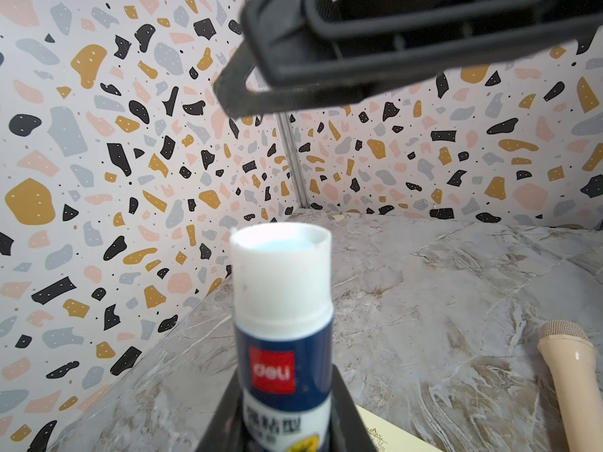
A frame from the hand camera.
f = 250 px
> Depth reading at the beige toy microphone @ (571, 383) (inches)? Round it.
around 11 inches
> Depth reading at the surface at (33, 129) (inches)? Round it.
around 15 inches
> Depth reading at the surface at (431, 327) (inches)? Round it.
around 16 inches
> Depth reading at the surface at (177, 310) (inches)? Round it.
around 23 inches
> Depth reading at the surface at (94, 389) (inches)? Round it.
around 18 inches
